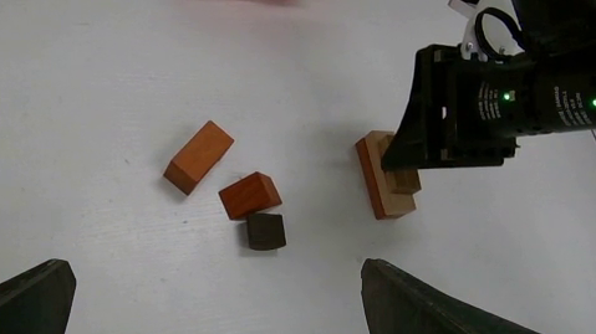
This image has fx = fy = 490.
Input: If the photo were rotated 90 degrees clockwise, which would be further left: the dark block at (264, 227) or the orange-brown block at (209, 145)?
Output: the dark block
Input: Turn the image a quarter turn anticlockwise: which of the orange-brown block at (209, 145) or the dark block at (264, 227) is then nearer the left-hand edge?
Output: the orange-brown block
